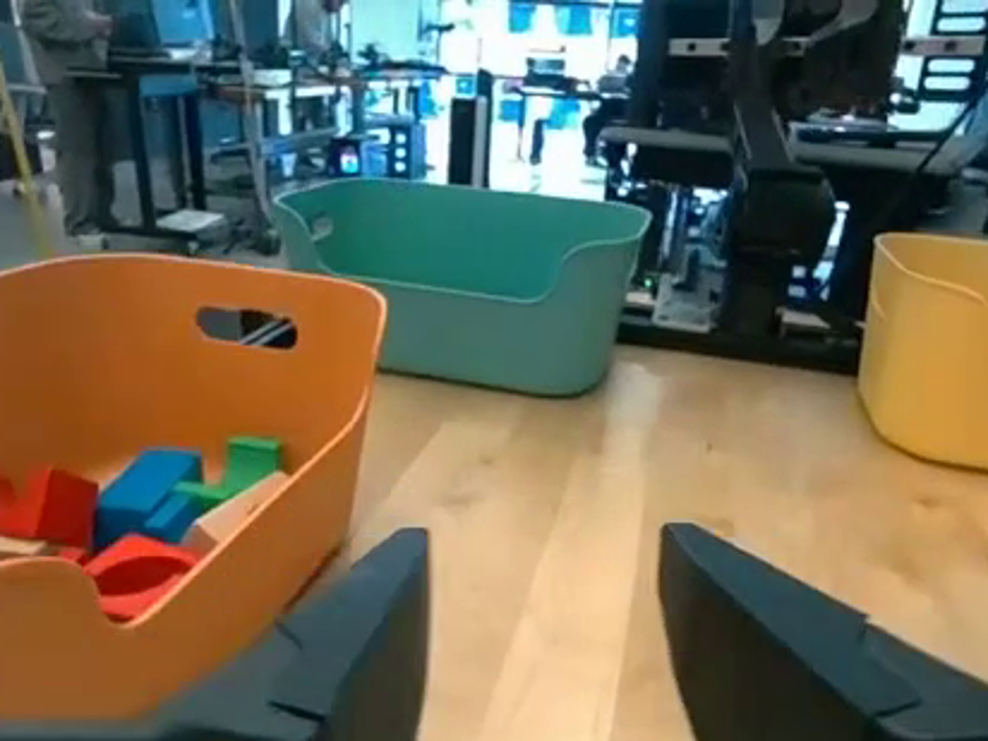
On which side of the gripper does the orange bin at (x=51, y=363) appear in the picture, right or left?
Left.
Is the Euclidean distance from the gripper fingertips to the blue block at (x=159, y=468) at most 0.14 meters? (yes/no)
No.
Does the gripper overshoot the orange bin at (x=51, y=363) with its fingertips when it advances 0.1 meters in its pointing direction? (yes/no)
No.
